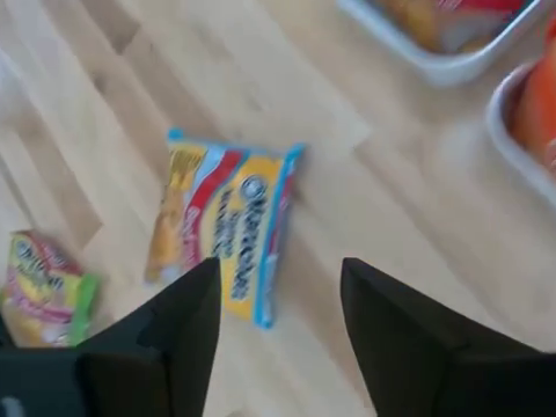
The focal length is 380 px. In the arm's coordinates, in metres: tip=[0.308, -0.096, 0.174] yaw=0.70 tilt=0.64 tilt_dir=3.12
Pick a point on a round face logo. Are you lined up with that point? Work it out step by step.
Round face logo: at (255, 185)
Where the gripper would land if it went straight down: (387, 247)
Offset right in the picture ~ -0.088 m
Offset up in the picture ~ 0.045 m
Picture right, in the arm's axes = (cos(yaw), sin(yaw)) = (cos(0.70), sin(0.70)) = (0.765, 0.644)
Picture up, in the arm's axes = (-sin(yaw), cos(yaw)) = (-0.644, 0.765)
Move = offset right * picture right + offset up * picture up = -0.088 * (0.765, 0.644) + 0.045 * (-0.644, 0.765) = (-0.096, -0.022) m
Goal = tip + move = (0.308, -0.096) + (-0.096, -0.022) = (0.212, -0.118) m
Distance to move = sqrt((-0.096)**2 + (-0.022)**2) = 0.098 m
Lined up (within 0.02 m)? 0.098 >= 0.02, so no
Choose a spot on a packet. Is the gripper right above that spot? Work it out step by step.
Packet: at (221, 219)
Where the gripper would land if it went straight down: (387, 247)
Offset right in the picture ~ -0.114 m
Offset up in the picture ~ 0.020 m
Picture right, in the arm's axes = (cos(yaw), sin(yaw)) = (cos(0.70), sin(0.70)) = (0.765, 0.644)
Picture up, in the arm's axes = (-sin(yaw), cos(yaw)) = (-0.644, 0.765)
Move = offset right * picture right + offset up * picture up = -0.114 * (0.765, 0.644) + 0.020 * (-0.644, 0.765) = (-0.100, -0.058) m
Goal = tip + move = (0.308, -0.096) + (-0.100, -0.058) = (0.208, -0.154) m
Distance to move = sqrt((-0.100)**2 + (-0.058)**2) = 0.116 m
Lined up (within 0.02 m)? 0.116 >= 0.02, so no
